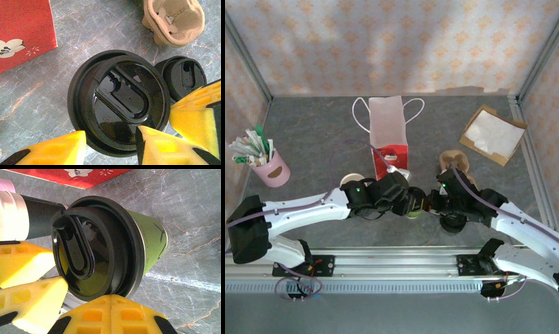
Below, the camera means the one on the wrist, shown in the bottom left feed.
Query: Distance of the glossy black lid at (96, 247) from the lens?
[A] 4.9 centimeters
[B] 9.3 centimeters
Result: [B]
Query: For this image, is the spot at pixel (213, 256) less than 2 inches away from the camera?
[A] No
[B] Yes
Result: [A]
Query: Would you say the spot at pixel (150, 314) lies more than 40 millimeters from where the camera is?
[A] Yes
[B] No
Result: [A]
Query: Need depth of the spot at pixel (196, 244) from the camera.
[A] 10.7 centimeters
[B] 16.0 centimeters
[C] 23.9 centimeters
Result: [B]
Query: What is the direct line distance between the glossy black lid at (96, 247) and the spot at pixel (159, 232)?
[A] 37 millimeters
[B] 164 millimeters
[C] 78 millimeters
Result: [C]
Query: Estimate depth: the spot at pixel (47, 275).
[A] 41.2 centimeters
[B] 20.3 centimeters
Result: [A]
